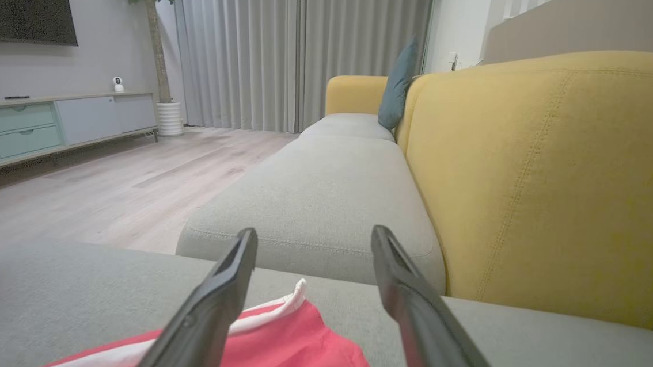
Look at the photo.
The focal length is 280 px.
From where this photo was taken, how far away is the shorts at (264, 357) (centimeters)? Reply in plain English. Seen from the camera, the shorts at (264, 357) lies at a depth of 22.4 cm.
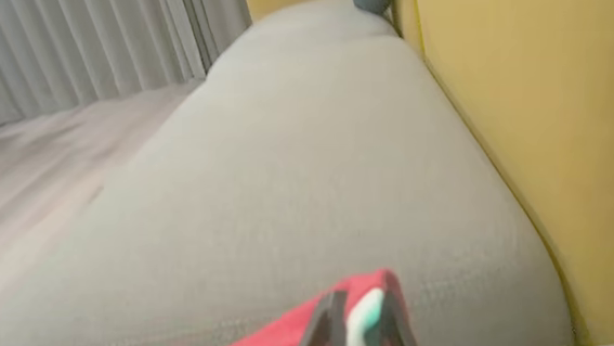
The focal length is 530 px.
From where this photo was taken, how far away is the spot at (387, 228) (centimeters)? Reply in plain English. Seen from the camera, the spot at (387, 228) lies at a depth of 47.6 cm.
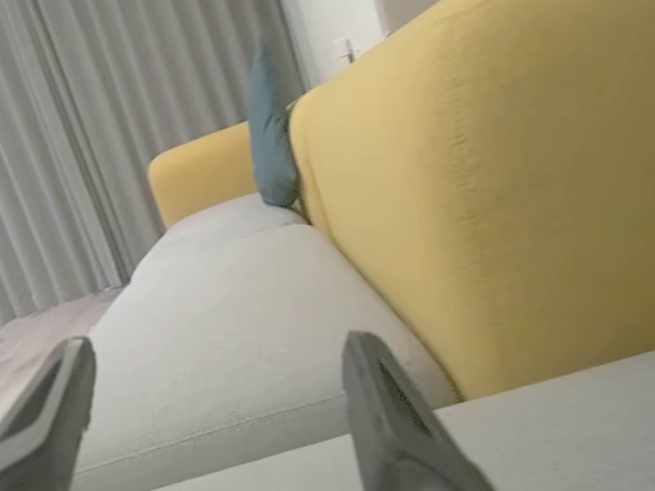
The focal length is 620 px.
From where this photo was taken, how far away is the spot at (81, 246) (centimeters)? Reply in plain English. Seen from the camera, the spot at (81, 246) lies at a depth of 368.3 cm.
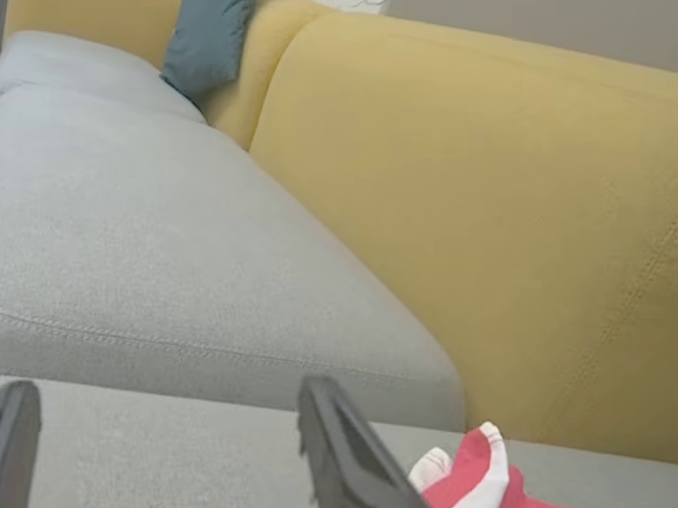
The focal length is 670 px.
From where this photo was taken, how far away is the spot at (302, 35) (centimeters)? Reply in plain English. Seen from the camera, the spot at (302, 35) lies at a depth of 155.6 cm.
